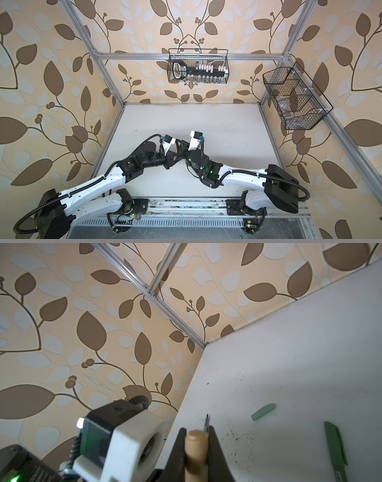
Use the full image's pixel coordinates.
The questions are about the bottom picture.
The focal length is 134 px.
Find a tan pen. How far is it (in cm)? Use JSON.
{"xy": [196, 451], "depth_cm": 7.1}
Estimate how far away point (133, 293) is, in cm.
68.8
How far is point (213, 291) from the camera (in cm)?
56.5
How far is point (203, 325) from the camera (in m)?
0.717
